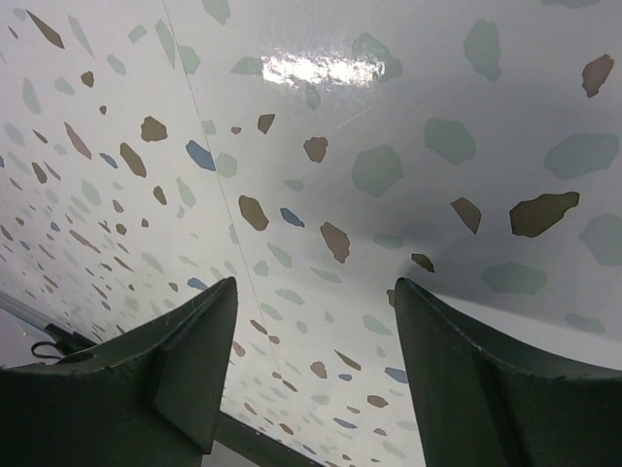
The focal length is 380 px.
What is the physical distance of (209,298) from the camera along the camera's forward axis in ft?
0.391

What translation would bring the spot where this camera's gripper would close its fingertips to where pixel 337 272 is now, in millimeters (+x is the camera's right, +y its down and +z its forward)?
(10, -3, 20)

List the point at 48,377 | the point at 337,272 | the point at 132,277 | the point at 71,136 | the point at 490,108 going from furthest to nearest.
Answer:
the point at 132,277
the point at 71,136
the point at 337,272
the point at 490,108
the point at 48,377

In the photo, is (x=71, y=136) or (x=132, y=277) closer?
(x=71, y=136)

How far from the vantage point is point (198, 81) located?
13.6cm

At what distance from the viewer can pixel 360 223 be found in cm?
14.4

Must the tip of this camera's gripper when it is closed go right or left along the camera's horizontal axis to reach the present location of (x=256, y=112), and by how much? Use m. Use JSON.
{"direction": "left", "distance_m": 0.021}

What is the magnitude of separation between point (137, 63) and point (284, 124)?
6.5cm

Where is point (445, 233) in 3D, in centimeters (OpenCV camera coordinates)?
(4.3, -0.2, 12.9)

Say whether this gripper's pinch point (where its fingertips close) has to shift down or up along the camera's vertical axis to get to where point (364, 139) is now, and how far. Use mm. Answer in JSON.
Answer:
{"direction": "up", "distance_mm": 49}

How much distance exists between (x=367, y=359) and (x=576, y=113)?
153 millimetres

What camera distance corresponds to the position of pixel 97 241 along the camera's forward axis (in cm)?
27.7

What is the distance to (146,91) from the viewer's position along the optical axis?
15.3cm

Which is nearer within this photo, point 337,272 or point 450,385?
point 450,385

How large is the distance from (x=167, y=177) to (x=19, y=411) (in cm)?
15.1

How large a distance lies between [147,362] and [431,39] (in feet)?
0.318

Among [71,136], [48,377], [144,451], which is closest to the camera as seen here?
[48,377]

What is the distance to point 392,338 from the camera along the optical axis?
18.2cm

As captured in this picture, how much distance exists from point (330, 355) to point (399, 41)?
0.563 ft

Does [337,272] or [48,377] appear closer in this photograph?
[48,377]

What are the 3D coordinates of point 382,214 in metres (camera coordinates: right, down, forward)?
(0.023, -0.009, 0.136)

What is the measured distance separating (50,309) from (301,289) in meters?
0.487

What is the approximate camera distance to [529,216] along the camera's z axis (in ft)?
0.363

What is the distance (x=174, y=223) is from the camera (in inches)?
8.20

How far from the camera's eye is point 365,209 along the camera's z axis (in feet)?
0.455

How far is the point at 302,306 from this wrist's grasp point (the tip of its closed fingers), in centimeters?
5.5

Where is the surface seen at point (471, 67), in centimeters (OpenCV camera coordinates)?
(3.8, -4.2, 9.3)
